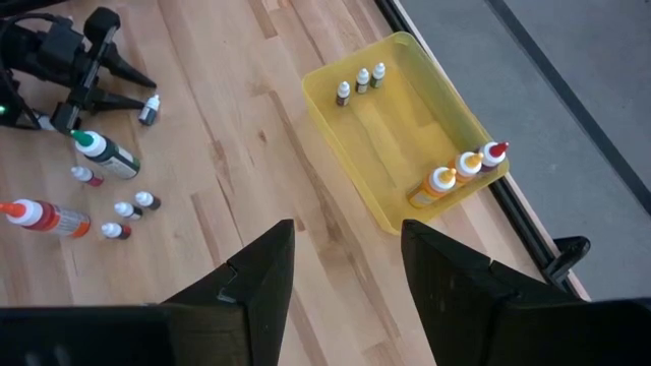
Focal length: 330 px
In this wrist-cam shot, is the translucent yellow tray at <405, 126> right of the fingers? Yes.
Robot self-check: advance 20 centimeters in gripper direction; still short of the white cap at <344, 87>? Yes.
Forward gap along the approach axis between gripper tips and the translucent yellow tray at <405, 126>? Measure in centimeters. Around 41.6 centimeters forward.
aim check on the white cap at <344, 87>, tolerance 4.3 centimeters Yes.
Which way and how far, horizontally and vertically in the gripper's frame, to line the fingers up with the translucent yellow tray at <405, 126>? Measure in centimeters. The gripper should go 11.5 centimeters right and 4.7 centimeters down.
